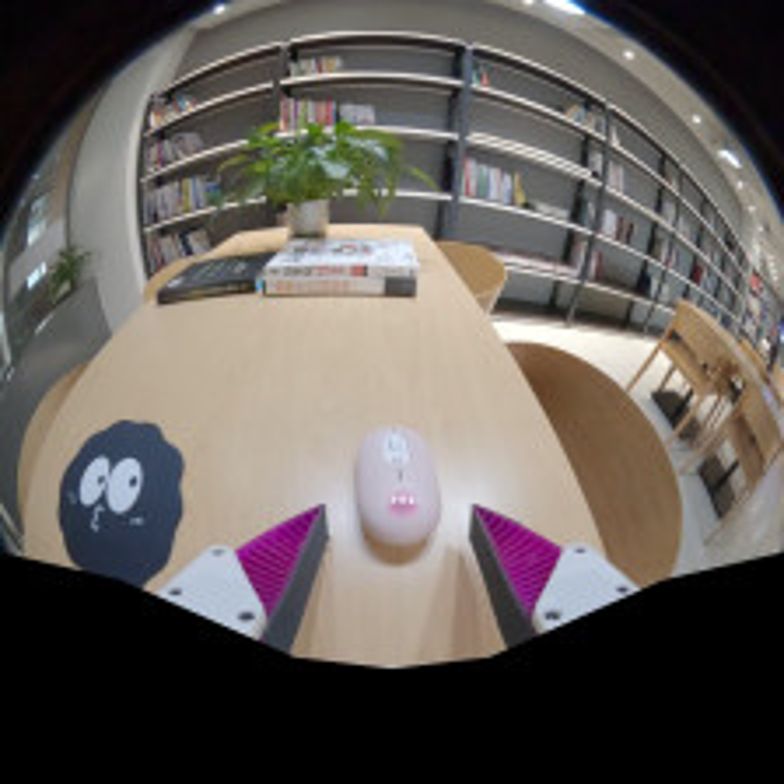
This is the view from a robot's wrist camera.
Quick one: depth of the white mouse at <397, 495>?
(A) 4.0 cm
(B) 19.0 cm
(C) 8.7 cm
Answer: (B)
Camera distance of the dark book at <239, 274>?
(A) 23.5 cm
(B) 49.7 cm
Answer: (B)
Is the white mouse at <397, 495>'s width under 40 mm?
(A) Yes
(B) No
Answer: (B)
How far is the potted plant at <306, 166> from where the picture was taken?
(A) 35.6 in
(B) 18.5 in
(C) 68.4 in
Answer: (B)
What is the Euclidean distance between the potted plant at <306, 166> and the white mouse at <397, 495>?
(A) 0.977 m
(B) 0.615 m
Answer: (B)
